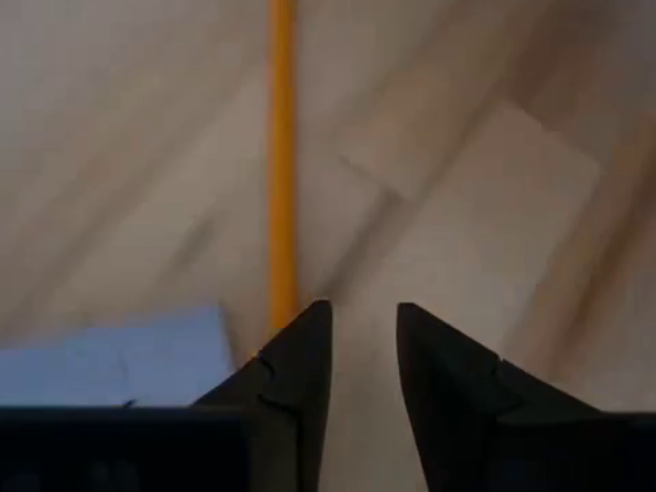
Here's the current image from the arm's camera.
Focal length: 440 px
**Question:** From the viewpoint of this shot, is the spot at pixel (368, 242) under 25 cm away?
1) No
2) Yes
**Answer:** 2) Yes

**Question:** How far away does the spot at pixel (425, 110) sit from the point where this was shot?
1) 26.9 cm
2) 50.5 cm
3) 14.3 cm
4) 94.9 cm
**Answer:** 3) 14.3 cm

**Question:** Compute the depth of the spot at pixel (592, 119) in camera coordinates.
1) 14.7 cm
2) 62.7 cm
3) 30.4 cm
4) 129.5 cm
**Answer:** 1) 14.7 cm

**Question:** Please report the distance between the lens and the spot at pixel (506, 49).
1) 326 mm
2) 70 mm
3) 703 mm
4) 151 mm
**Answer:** 4) 151 mm

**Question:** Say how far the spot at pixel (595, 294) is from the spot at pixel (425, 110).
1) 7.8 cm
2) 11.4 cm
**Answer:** 1) 7.8 cm

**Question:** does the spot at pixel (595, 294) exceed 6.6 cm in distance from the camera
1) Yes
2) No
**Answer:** 1) Yes

